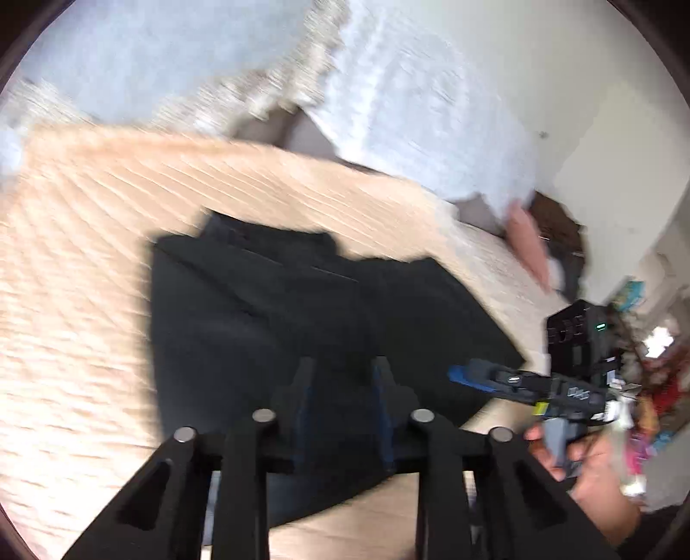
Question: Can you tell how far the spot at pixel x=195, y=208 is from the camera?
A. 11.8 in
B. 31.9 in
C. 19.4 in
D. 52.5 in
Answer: A. 11.8 in

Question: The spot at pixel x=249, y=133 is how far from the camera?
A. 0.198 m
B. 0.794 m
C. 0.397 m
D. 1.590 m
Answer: C. 0.397 m

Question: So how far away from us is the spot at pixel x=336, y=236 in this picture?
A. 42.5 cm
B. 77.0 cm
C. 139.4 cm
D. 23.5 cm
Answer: A. 42.5 cm

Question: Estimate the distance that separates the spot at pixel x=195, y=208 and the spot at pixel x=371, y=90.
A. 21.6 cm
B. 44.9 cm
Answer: B. 44.9 cm

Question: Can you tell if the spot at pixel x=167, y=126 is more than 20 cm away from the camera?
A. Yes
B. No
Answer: A. Yes

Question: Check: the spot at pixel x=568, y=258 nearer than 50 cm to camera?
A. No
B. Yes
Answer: A. No

